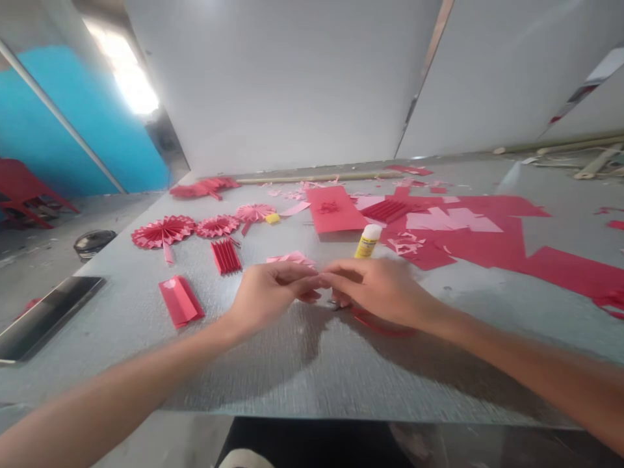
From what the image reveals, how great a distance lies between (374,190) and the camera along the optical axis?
658 mm

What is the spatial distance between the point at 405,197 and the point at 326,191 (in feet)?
0.655

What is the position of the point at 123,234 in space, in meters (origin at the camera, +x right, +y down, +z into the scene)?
(-0.480, 0.001, 0.438)

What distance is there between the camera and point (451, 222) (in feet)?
1.655

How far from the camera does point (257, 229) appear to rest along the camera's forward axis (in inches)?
18.39

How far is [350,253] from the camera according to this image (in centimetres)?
40.8

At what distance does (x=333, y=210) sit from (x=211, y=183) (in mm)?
473

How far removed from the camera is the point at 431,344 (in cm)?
27.4

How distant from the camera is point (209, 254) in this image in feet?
1.265

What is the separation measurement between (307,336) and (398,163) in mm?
857

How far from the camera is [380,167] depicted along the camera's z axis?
0.825 metres

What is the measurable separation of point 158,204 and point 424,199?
2.513 ft

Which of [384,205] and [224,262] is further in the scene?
[384,205]

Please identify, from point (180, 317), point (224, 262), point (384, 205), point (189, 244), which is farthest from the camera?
point (384, 205)

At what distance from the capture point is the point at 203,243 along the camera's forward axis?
0.418 metres

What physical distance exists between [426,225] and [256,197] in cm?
43.0

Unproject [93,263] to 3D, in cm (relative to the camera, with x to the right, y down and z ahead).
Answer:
(-46.5, 8.6, 35.2)

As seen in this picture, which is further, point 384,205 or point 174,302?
point 384,205

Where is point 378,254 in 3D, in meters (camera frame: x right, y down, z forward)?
(0.114, 0.049, 0.408)

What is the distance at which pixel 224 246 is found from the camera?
1.292 ft

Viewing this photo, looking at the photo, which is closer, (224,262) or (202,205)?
(224,262)

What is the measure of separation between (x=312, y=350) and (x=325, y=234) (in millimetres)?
271

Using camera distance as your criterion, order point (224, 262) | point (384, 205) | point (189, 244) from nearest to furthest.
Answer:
point (224, 262), point (189, 244), point (384, 205)
